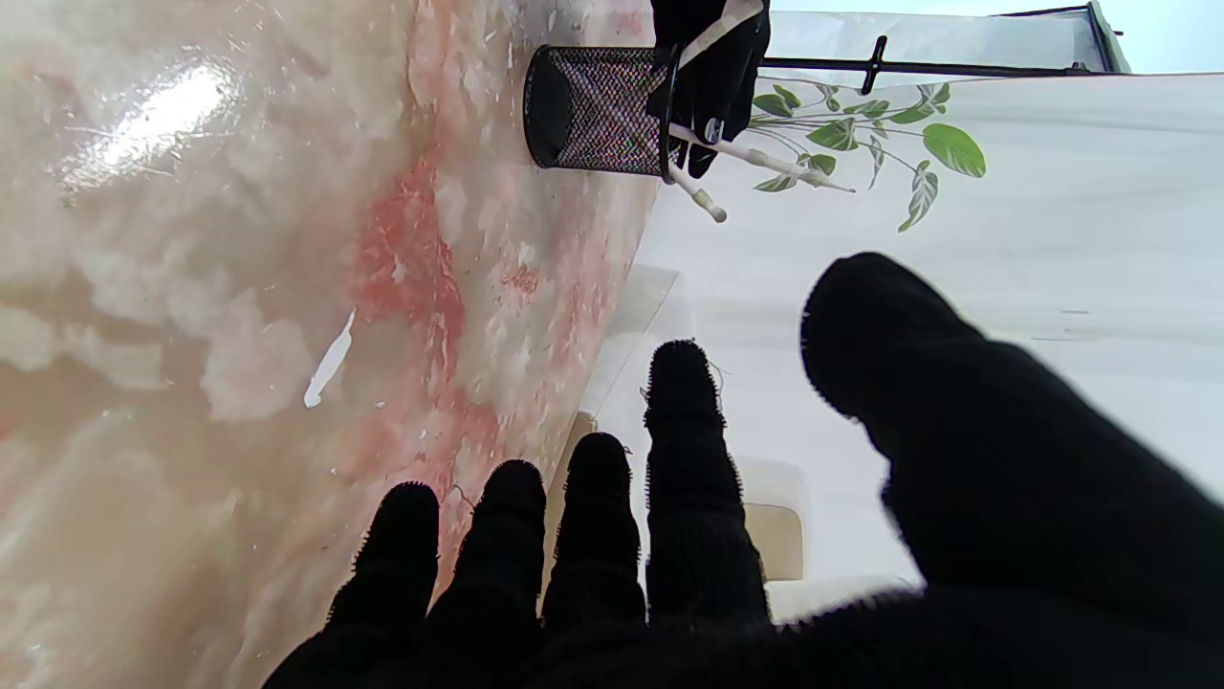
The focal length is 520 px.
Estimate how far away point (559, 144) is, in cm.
36.6
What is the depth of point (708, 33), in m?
0.32
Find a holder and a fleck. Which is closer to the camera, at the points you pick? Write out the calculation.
Holder: at (590, 112), depth: about 35.0 cm
Fleck: at (329, 368), depth: about 22.9 cm
Depths: 22.9 < 35.0
Answer: fleck
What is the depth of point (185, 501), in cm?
17.7
